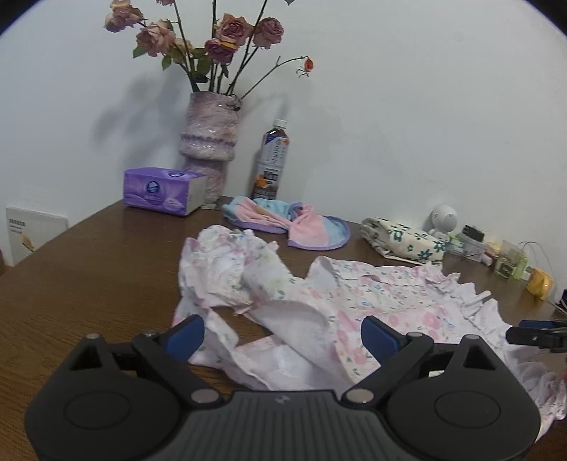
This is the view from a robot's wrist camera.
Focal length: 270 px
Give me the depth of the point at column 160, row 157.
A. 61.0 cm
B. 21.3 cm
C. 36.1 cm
A
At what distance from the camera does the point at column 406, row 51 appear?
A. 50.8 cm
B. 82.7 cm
A
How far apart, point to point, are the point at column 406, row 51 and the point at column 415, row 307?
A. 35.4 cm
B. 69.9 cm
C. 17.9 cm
B
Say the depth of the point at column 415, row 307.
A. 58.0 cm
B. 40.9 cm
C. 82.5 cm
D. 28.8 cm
D
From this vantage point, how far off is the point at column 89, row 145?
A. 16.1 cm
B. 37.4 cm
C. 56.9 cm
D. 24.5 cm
C
